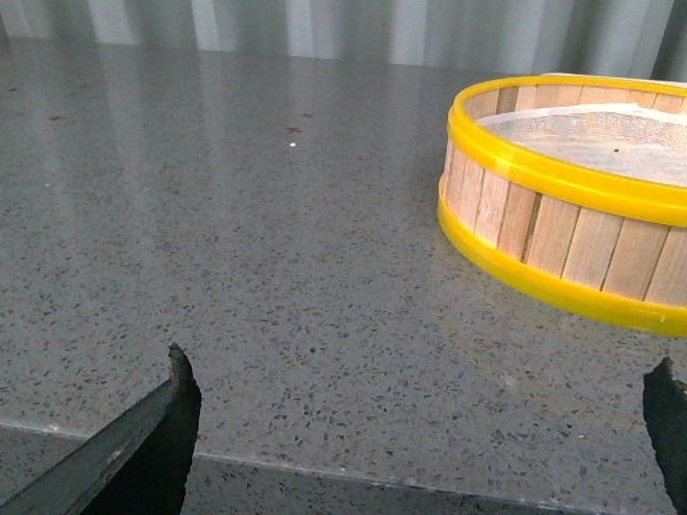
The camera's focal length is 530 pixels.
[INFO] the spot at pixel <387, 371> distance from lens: 20.6 cm
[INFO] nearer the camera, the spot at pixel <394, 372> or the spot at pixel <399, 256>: The spot at pixel <394, 372>
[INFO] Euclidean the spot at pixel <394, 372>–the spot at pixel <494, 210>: 10.1 cm
